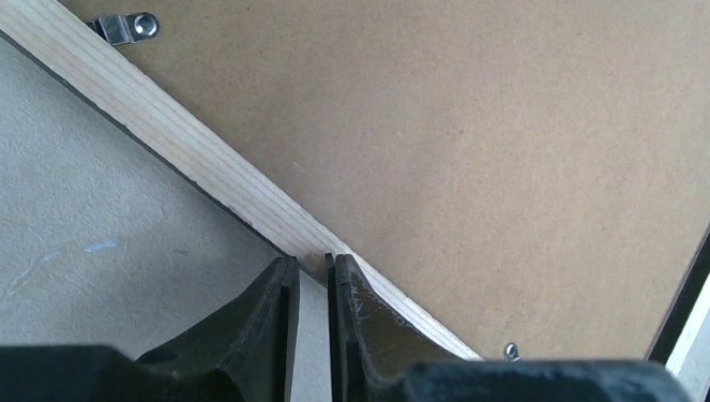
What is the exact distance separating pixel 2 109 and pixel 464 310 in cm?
17.6

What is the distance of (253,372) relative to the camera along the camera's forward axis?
2.90 inches

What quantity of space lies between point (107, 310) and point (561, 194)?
195 mm

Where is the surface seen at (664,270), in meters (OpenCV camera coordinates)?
(0.179, 0.040, 0.272)

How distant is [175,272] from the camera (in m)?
0.15

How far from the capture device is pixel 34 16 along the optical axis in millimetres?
109

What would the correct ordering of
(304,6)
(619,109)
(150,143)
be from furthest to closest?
1. (619,109)
2. (304,6)
3. (150,143)

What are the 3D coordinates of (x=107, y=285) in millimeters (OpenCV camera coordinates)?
(-75, 26, 137)

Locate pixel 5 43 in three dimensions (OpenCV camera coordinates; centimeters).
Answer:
(-9.4, -4.2, 11.8)

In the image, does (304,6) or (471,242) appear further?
(471,242)

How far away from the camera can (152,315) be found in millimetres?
144

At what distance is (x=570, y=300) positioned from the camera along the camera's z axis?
0.23m

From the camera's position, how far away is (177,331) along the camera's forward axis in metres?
0.15

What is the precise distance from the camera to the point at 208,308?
0.15m

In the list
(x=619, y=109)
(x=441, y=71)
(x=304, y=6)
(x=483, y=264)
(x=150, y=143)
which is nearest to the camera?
(x=150, y=143)

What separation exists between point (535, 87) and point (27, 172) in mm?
195

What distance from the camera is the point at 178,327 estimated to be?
14.8cm

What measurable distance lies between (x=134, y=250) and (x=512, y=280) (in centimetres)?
15.7

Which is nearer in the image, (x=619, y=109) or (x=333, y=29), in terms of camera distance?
(x=333, y=29)

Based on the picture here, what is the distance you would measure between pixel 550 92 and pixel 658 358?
0.18 m

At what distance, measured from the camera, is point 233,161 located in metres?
0.14

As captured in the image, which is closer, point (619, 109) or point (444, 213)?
point (444, 213)

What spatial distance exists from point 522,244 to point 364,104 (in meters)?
0.10
